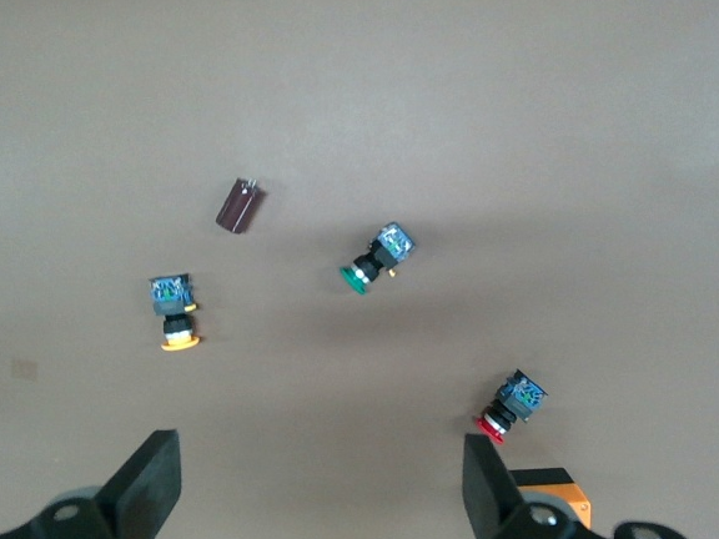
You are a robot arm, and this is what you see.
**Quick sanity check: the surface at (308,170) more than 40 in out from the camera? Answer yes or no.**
No.

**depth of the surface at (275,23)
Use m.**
0.478

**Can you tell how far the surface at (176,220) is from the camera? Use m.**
0.515

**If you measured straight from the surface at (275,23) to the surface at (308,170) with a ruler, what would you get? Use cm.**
14.8

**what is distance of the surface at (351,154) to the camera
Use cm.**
50.0

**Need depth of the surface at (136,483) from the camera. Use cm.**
12.0

